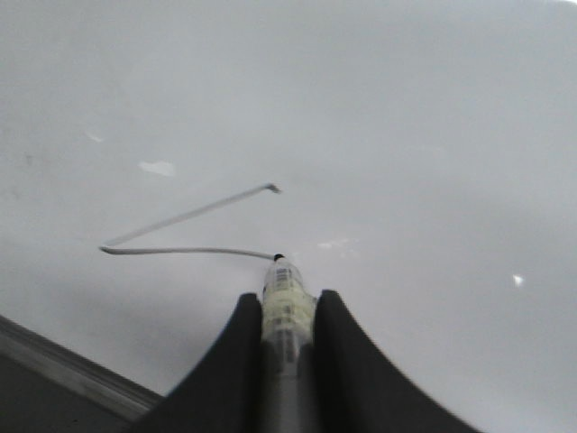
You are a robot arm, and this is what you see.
### Is the spot at pixel (96, 173) farther from the camera than the spot at pixel (537, 302)? (Y/N)
Y

### Checking: how far is the spot at pixel (211, 356) from my camera right now? Measure in millimetres. Digits only.
83

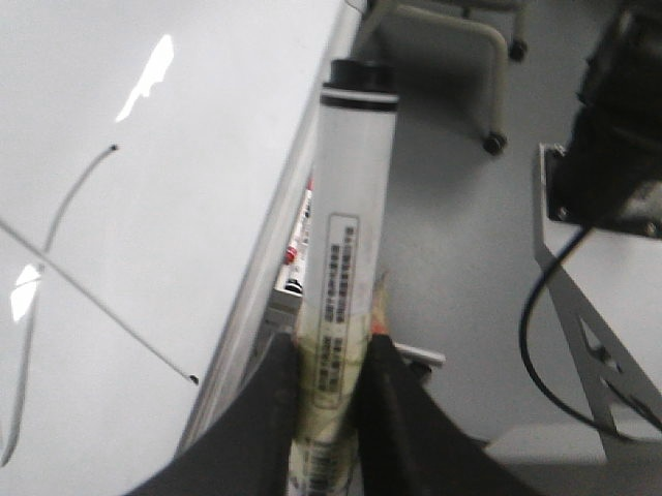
### Is the spot at pixel (539, 255) farther from the camera than the spot at pixel (456, 118)? (Y/N)
N

### Checking: how far is the spot at pixel (477, 51) from my camera right now? Measure in millimetres. Digits only.
1806

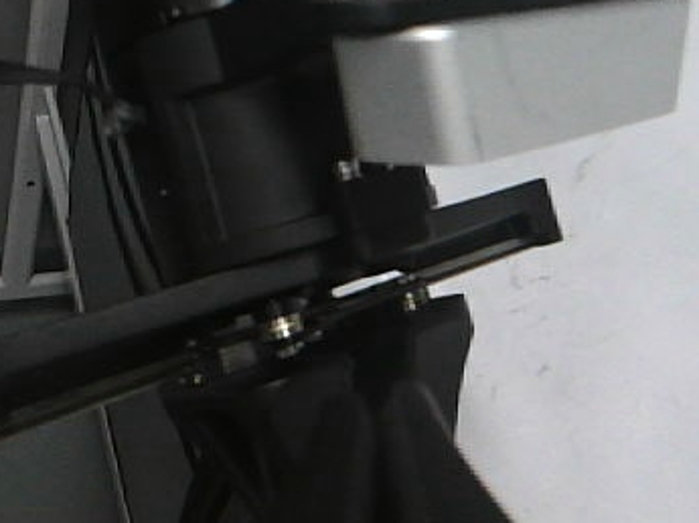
### Is the spot at pixel (284, 501) farther from the camera than the spot at pixel (268, 491)? (Y/N)
N

### Checking: how far is the spot at pixel (61, 467) from my camera right now? Measure in millimetres. Digits only.
1305

